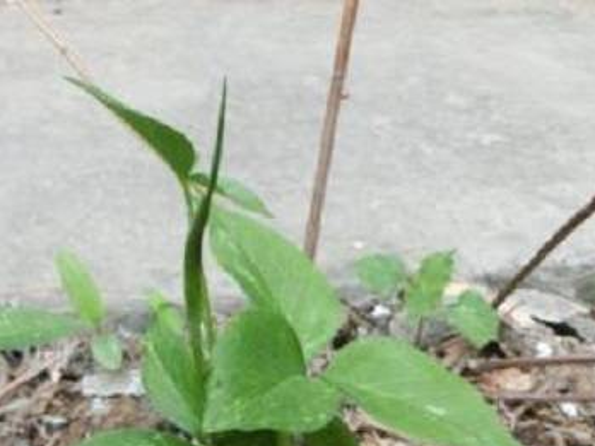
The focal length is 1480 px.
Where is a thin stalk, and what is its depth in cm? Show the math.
Pixel: (194, 260)
Edges: (197, 366), (224, 86)
Apparent span = √((224 - 197)² + (366 - 86)²) = 281 px
True span ≈ 10.0 cm
Distance from the camera = focal length · true span / apparent span = 1480 · 10.0 / 281 = 52.7 cm
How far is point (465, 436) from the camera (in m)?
0.489
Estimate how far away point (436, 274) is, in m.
0.686
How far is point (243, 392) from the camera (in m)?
0.497
